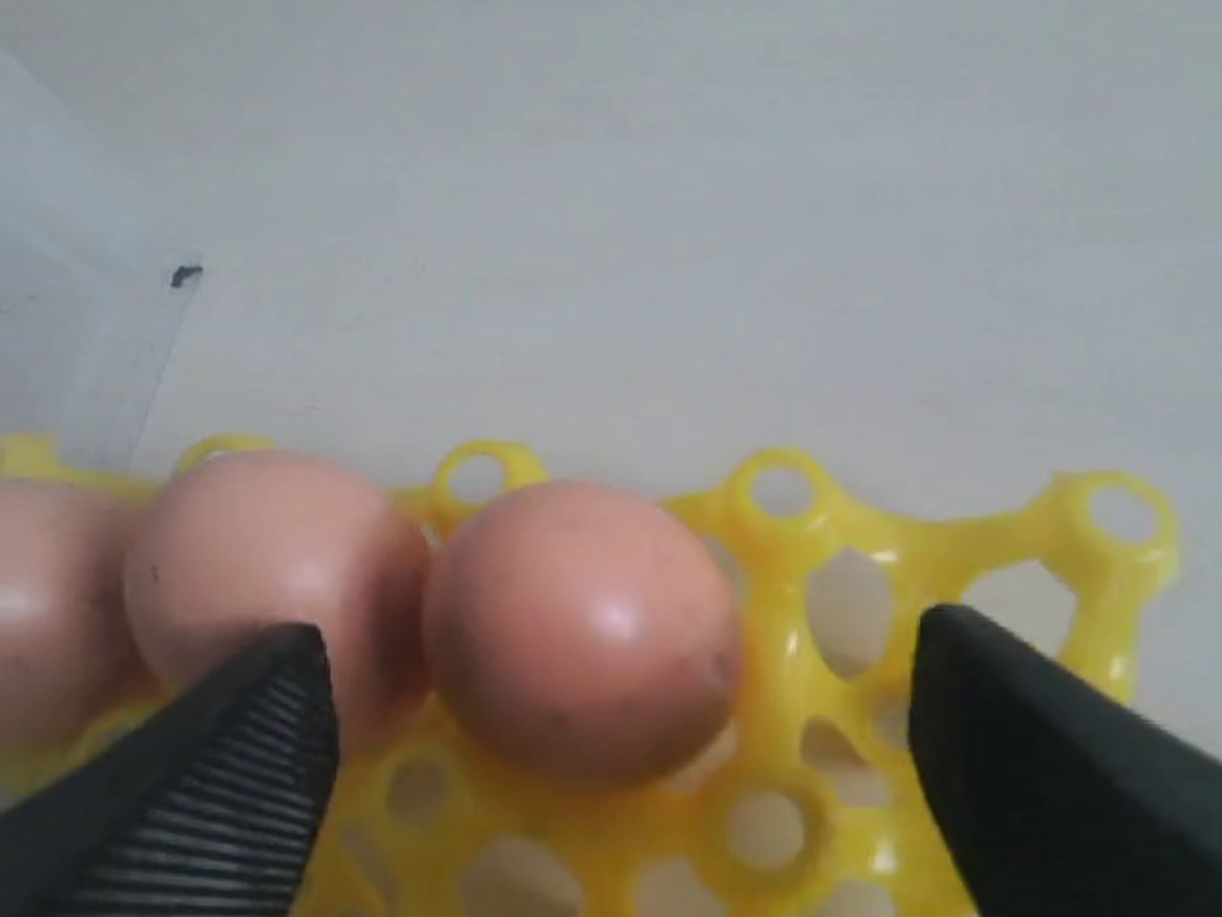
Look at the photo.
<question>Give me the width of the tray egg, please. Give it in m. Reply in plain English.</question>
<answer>It measures about 0.044 m.</answer>
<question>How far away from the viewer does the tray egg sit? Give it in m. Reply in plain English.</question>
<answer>About 0.122 m from the camera.</answer>
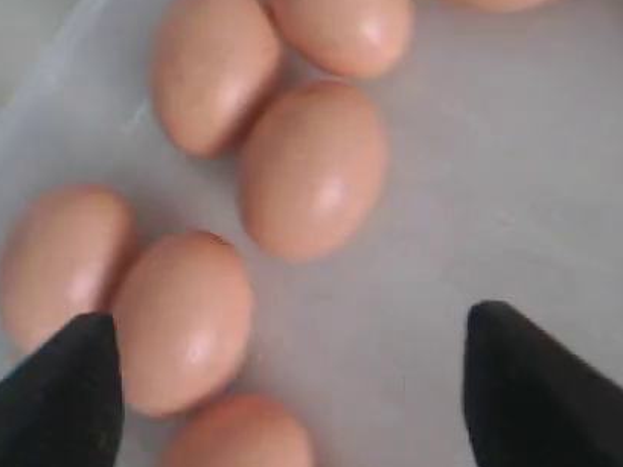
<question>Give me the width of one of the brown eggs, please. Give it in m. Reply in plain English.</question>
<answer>It measures about 0.045 m.</answer>
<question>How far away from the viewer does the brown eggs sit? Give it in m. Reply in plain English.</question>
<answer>About 0.216 m from the camera.</answer>
